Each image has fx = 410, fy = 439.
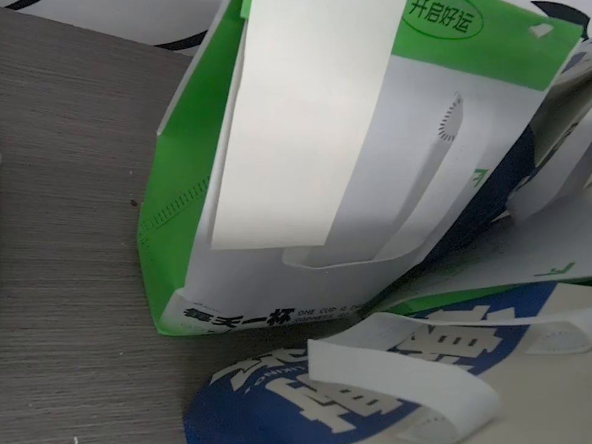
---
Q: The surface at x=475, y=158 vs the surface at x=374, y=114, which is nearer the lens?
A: surface at x=374, y=114
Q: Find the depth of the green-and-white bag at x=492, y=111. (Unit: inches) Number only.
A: 9
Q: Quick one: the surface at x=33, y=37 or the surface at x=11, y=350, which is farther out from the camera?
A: surface at x=33, y=37
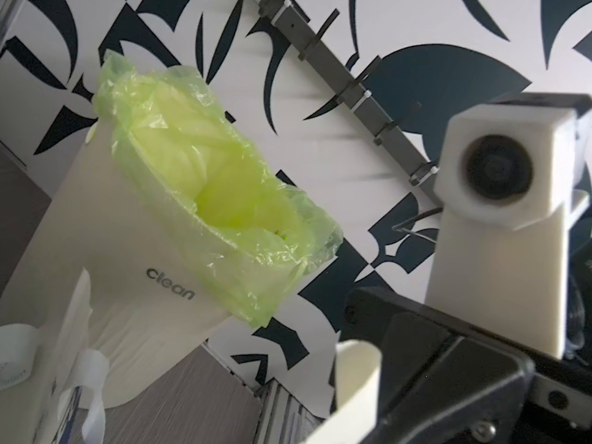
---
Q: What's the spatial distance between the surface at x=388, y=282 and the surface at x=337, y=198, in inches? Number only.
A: 6
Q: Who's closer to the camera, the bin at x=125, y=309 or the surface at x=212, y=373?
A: bin at x=125, y=309
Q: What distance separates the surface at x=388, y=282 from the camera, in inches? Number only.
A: 27
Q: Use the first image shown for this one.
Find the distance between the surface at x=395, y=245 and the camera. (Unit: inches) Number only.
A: 11
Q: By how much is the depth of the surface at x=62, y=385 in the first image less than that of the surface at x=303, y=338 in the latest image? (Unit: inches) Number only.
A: 19
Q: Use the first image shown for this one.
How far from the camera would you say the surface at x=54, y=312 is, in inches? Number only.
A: 11
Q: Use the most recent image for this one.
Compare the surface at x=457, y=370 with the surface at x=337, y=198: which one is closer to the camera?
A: surface at x=457, y=370
